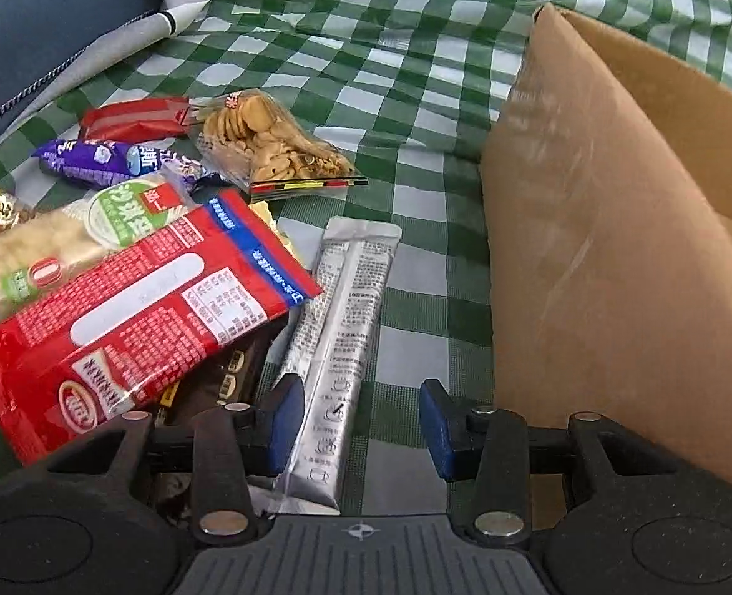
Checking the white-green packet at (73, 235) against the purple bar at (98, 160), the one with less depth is the white-green packet.
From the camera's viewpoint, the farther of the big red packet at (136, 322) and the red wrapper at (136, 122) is the red wrapper.
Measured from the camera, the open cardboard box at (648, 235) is 4.2 inches away.
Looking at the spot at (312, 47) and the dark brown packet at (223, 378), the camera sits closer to the dark brown packet at (223, 378).
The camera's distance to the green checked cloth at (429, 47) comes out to 17.5 inches.
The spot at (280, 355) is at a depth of 7.6 inches.
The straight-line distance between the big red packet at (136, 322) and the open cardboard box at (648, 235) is 6.7 inches.
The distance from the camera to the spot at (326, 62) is 15.4 inches.
